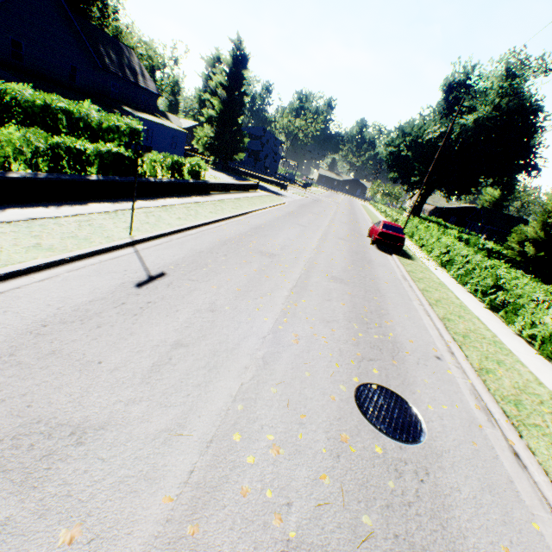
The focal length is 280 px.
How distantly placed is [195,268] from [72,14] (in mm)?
32812

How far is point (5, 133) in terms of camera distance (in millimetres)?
7324

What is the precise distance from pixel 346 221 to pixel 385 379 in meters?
23.0

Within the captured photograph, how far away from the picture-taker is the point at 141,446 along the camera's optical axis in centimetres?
286

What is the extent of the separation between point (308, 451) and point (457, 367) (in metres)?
4.85

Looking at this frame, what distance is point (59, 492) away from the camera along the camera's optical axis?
2.34 metres

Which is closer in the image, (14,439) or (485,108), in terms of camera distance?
(14,439)

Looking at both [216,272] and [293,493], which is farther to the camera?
[216,272]

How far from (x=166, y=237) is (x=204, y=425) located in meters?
6.68

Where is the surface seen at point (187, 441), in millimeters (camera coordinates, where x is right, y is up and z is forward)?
(-977, -1825, 3049)

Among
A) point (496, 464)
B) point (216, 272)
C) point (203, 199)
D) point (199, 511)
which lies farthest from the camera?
point (203, 199)

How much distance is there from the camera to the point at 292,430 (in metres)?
3.55

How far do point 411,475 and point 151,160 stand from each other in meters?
14.5

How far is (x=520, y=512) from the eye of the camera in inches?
135

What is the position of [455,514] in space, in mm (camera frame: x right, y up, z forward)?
(2067, -2741, 3172)

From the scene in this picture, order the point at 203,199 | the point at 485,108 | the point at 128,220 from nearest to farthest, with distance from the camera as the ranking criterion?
the point at 128,220 < the point at 203,199 < the point at 485,108

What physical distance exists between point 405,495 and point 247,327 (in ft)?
11.1

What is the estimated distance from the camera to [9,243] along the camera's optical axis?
18.0ft

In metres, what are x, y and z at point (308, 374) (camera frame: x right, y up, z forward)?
(0.54, -1.65, 4.62)

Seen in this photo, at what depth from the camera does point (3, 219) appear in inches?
252

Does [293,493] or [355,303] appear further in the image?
[355,303]

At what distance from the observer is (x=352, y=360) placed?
17.7 ft

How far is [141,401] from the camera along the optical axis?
3322 mm
